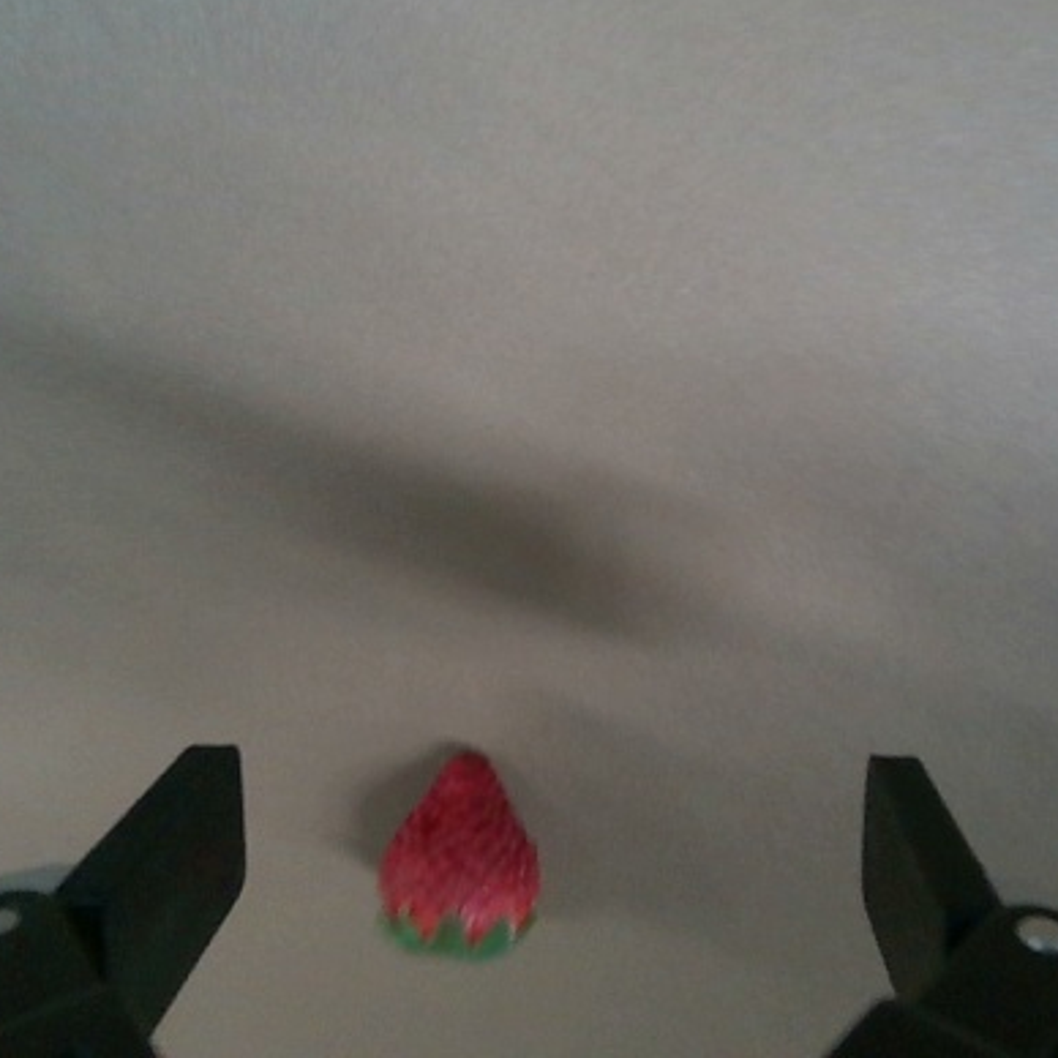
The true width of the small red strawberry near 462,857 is 3.3 cm.
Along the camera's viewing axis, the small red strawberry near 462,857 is 20.9 cm out.
